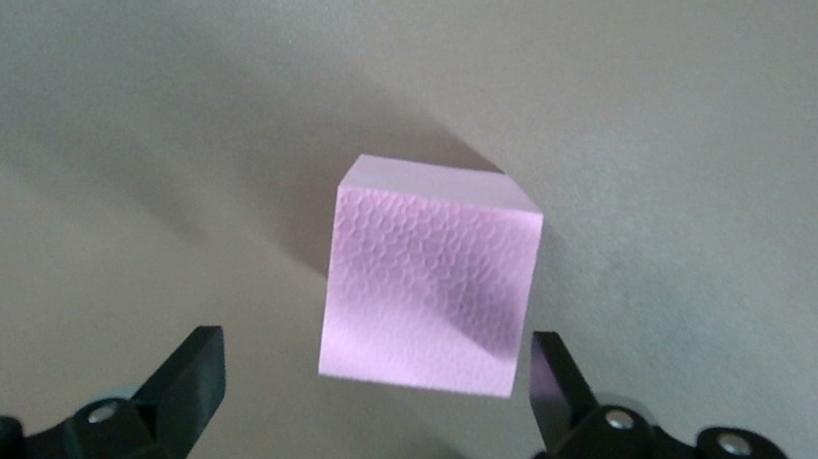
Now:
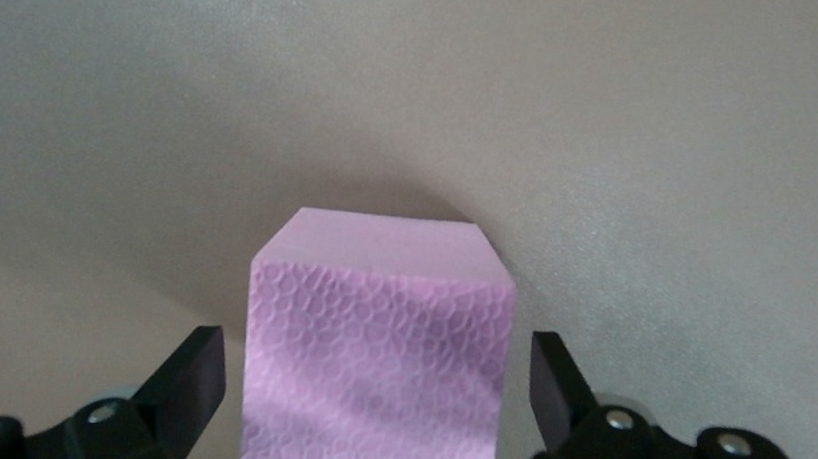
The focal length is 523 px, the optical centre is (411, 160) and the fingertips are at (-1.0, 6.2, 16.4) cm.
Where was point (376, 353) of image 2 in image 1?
[431, 262]
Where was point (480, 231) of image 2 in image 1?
[511, 180]
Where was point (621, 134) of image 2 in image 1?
[635, 103]
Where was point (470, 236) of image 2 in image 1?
[504, 183]
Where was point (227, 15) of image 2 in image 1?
out of view
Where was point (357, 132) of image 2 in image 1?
[410, 92]
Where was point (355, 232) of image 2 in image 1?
[410, 173]
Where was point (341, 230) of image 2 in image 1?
[399, 171]
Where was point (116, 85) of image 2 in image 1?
[208, 44]
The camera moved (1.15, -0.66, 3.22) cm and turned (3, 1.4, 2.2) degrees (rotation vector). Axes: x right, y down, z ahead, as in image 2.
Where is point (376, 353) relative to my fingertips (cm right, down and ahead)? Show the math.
Match in image 1: (431, 262)
Lens distortion: small
Without the rotation = (431, 262) rotated by (-3, -1.4, -2.2) degrees = (423, 290)
Disparity in y = 290 - 353 = -63 px
Pixels from centre = 290 - 160 = 130 px
Depth = (focal length · move down - pixels from centre · move ahead) / disparity = (523 · (-0.66) - 130 · 3.22) / (-63) = (-345.18 - 418.6) / (-63) = -763.78 / (-63) = 12.1 cm
Right of the camera = (x - centre x) · depth / focal length = (376 - 411) · 12.1 / 523 = -0.8 cm
Down from the camera = (y - centre y) · depth / focal length = (353 - 160) · 12.1 / 523 = 4.5 cm
From the fingertips = (right, down, depth) - fingertips = (-0.8, 4.5, 12.1) - (-1.0, 6.2, 16.4) = (0.2, -1.7, -4.3) cm
Between the fingers? no
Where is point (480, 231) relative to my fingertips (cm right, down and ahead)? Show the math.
Match in image 1: (511, 180)
Lens distortion: small
Without the rotation = (511, 180) rotated by (-3, -1.4, -2.2) degrees = (499, 204)
Disparity in y = 204 - 231 = -27 px
Pixels from centre = 204 - 160 = 44 px
Depth = (focal length · move down - pixels from centre · move ahead) / disparity = (523 · (-0.66) - 44 · 3.22) / (-27) = (-345.18 - 141.68) / (-27) = -486.86 / (-27) = 18.0 cm
Right of the camera = (x - centre x) · depth / focal length = (480 - 411) · 18.0 / 523 = 2.4 cm
Down from the camera = (y - centre y) · depth / focal length = (231 - 160) · 18.0 / 523 = 2.4 cm
From the fingertips = (right, down, depth) - fingertips = (2.4, 2.4, 18.0) - (-1.0, 6.2, 16.4) = (3.4, -3.8, 1.6) cm
Between the fingers? no
